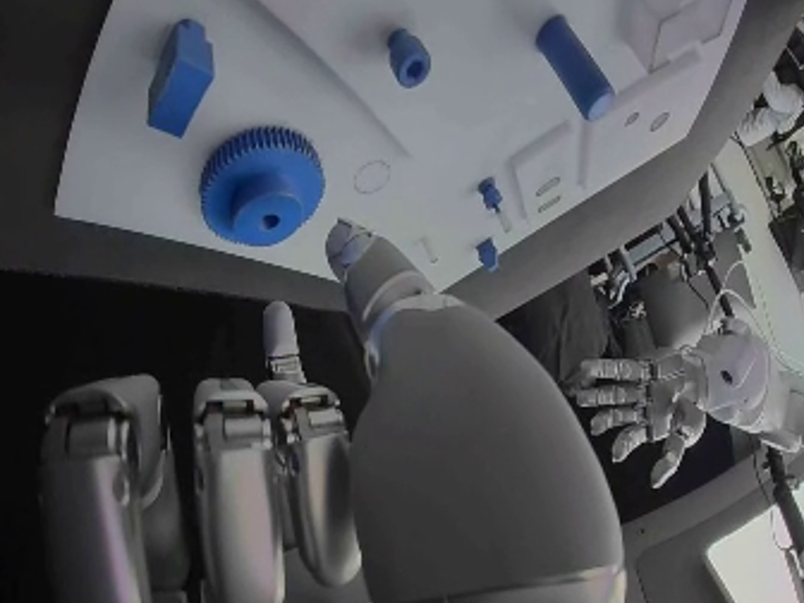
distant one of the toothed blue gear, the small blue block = The toothed blue gear
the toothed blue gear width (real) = 5.5cm
